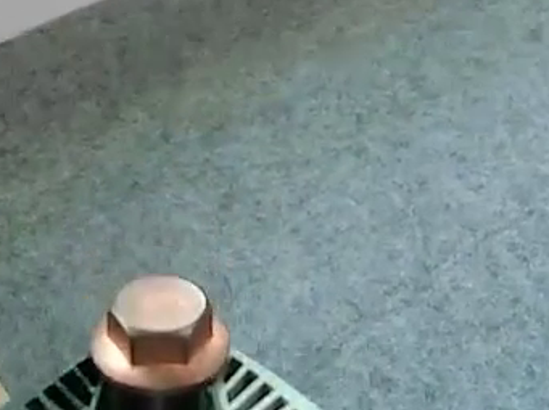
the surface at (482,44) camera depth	516 millimeters
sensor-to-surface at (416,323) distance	350 millimeters
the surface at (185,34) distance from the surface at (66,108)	107 millimeters
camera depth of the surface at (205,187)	385 millimeters
